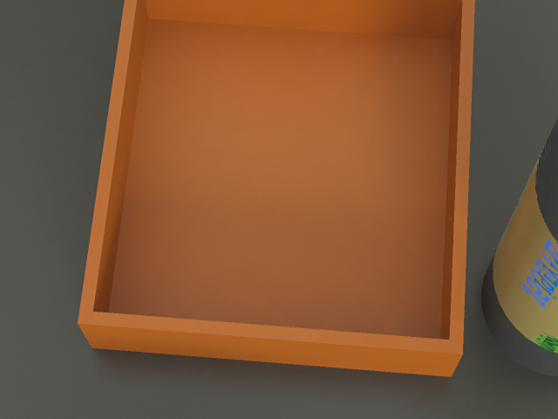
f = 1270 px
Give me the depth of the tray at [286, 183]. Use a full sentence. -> The tray at [286, 183] appears at a camera distance of 64.5 cm.
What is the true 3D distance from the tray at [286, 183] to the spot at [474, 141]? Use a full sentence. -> Taking depth into account, the tray at [286, 183] and the spot at [474, 141] are 10.1 cm apart.
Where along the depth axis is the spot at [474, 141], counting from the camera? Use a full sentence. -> Along the camera's viewing axis, the spot at [474, 141] is 65.6 cm out.
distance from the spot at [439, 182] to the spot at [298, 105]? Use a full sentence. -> Taking depth into account, the spot at [439, 182] and the spot at [298, 105] are 8.4 cm apart.
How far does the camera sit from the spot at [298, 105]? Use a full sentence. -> The camera sees the spot at [298, 105] at a depth of 66.1 cm.
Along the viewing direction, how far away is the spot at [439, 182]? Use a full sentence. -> In this image, the depth of the spot at [439, 182] is roughly 64.4 cm.
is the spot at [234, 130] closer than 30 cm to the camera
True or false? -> false
